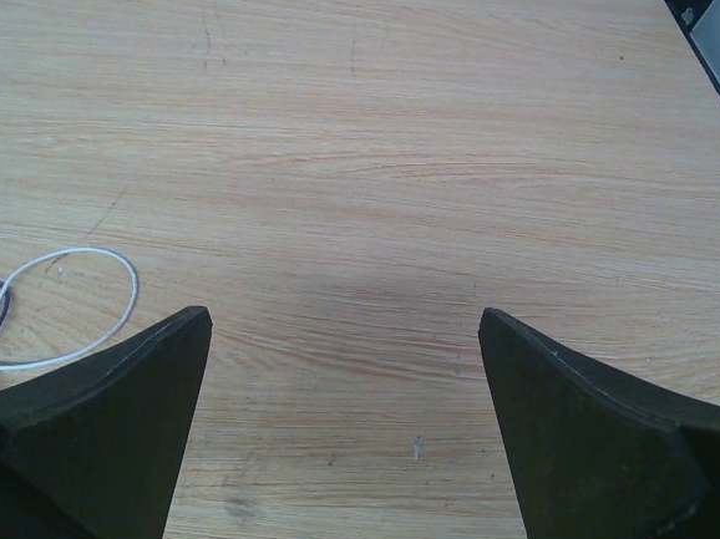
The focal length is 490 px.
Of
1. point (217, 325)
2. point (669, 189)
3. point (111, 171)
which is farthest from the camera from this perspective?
point (669, 189)

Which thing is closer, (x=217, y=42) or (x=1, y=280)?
(x=1, y=280)

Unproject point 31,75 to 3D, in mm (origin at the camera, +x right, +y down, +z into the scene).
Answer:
(-211, -125, 308)

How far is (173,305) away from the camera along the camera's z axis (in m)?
0.23

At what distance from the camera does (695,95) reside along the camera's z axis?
350 millimetres

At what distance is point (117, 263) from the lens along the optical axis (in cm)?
24.1

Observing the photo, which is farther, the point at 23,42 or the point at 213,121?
the point at 23,42

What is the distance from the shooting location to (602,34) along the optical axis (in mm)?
383

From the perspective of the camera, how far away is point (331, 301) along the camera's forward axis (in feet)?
0.78

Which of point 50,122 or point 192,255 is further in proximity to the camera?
point 50,122

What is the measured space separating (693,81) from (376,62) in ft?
0.78

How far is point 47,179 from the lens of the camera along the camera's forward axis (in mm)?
265

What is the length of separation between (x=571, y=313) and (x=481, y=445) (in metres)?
0.08

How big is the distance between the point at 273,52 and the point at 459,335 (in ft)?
0.77

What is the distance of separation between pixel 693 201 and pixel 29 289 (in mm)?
368

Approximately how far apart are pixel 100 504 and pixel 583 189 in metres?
0.29

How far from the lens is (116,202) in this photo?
26.1 cm

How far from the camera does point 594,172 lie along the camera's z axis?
0.982 feet

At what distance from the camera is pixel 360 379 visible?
219 mm

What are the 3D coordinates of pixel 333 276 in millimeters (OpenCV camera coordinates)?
(-13, 4, 246)

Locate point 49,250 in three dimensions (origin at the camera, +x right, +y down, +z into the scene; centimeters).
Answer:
(-15.5, -0.9, 24.2)

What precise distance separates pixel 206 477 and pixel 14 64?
11.69 inches

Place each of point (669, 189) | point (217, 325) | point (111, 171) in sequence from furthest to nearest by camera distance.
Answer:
1. point (669, 189)
2. point (111, 171)
3. point (217, 325)
